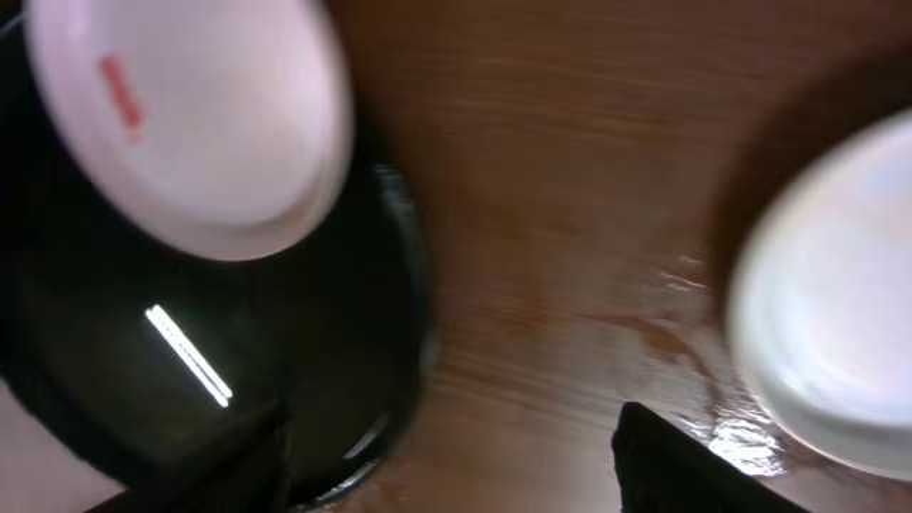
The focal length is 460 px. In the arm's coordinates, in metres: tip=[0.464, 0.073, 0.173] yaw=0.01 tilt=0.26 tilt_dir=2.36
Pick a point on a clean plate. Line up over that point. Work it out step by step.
Clean plate: pixel (835, 308)
Spot straight below the gripper: (510, 240)
Offset right in the image ≈ 0.172 m
Offset up in the image ≈ -0.027 m
Image right, in the arm's axes = (cos(yaw), sin(yaw)) = (cos(0.01), sin(0.01)) = (1.000, 0.010)
Image up, in the arm's axes = (-sin(yaw), cos(yaw)) = (-0.010, 1.000)
Move = offset right × image right + offset up × image up = 0.172 × (1.000, 0.010) + (-0.027) × (-0.010, 1.000) = (0.172, -0.025) m
Goal = tip + move = (0.464, 0.073) + (0.172, -0.025) = (0.636, 0.048) m
Distance to move = √(0.172² + (-0.025)²) = 0.174 m
Lined up already (within 0.02 m)? 0.174 ≥ 0.02, so no
